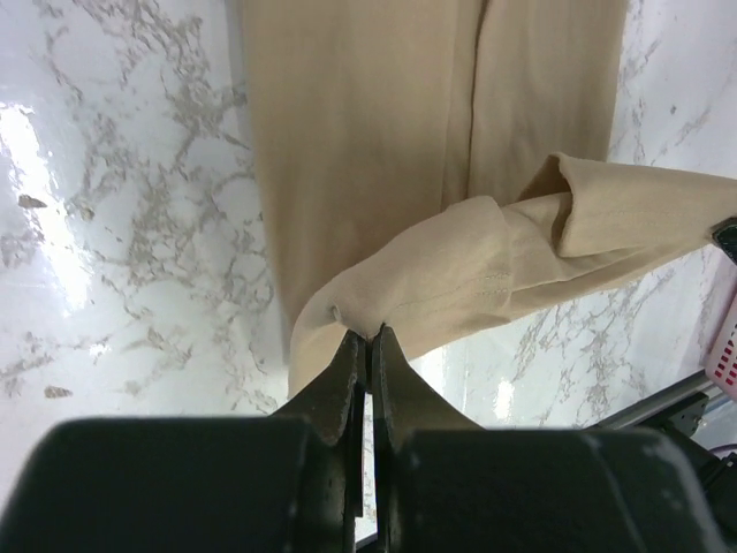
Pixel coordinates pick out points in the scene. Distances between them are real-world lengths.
The vector from the point at (666, 97) to the point at (164, 68) has a length of 12.7in.
Of the point at (245, 222) and the point at (536, 143), the camera is closer to the point at (245, 222).
Of the pair the point at (666, 97) and the point at (85, 51), the one farther out is the point at (666, 97).
Judging by eye, the point at (623, 267) is 9.0in from the camera.
